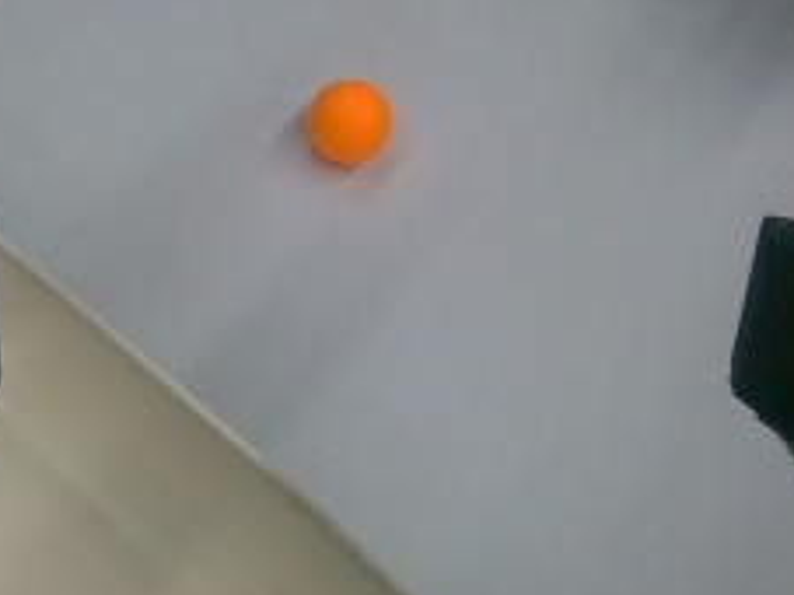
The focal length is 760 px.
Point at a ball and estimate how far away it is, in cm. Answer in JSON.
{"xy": [351, 120], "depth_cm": 34.9}
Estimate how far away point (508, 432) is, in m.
0.313
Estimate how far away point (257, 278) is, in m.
0.349
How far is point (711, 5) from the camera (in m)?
0.450
